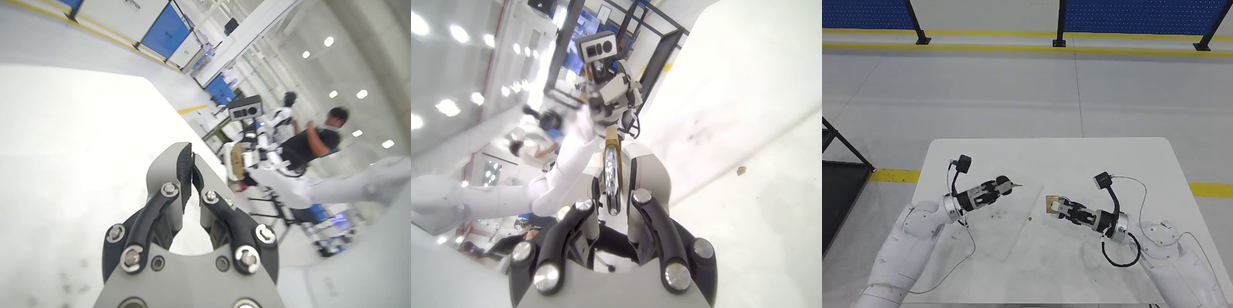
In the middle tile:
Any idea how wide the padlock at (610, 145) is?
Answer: 12 mm
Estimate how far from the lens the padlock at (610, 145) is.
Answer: 118 mm
